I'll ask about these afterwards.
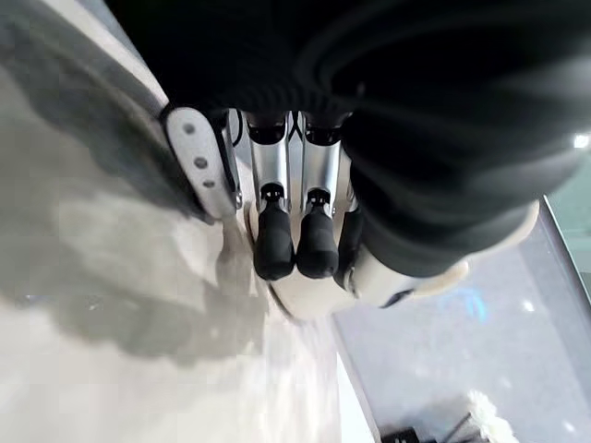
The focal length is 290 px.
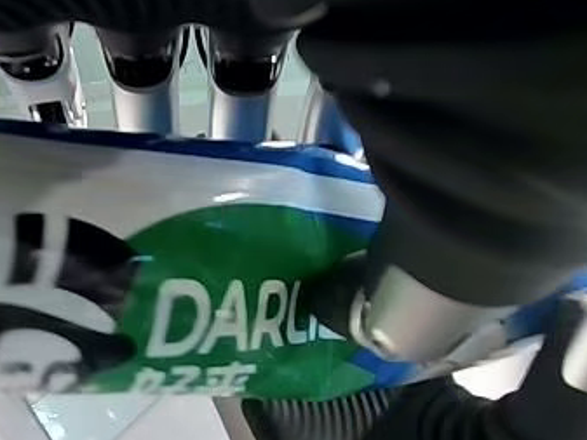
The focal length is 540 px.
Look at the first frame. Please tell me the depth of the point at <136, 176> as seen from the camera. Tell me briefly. It's about 0.091 meters away.
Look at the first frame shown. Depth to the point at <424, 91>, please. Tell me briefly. Approximately 0.048 meters.
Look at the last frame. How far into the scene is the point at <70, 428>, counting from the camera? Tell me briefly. Its depth is about 0.609 meters.
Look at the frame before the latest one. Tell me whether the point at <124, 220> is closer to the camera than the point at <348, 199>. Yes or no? Yes
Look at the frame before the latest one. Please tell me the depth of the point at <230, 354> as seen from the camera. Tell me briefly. Roughly 0.108 meters.
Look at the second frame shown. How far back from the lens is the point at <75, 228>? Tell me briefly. Roughly 0.089 meters.
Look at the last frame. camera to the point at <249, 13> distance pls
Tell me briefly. Its depth is about 0.083 meters.
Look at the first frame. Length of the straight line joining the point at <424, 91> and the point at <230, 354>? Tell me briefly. Straight line: 0.102 meters.
